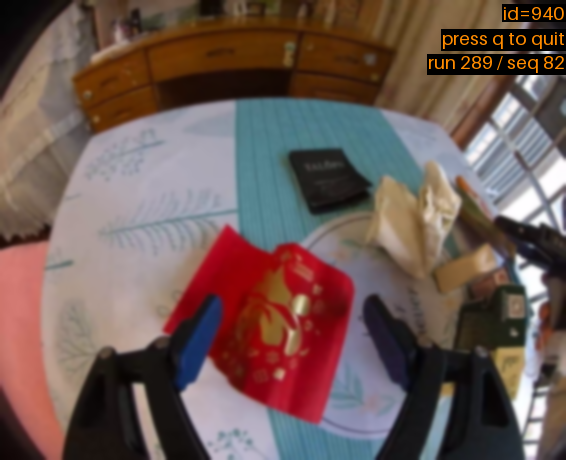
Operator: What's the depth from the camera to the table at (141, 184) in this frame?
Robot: 0.169 metres
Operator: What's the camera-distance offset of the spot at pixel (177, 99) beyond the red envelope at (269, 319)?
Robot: 0.454 metres
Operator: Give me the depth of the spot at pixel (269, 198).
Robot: 0.178 metres
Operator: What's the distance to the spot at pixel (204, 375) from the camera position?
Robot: 0.113 metres
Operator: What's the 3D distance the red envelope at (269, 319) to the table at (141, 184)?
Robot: 0.176 metres
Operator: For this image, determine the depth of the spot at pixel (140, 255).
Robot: 0.141 metres
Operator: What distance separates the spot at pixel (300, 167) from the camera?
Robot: 0.189 metres
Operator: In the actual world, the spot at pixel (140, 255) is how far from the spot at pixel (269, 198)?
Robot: 0.118 metres
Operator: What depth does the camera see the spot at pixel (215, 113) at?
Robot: 0.227 metres
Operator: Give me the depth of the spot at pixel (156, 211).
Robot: 0.159 metres
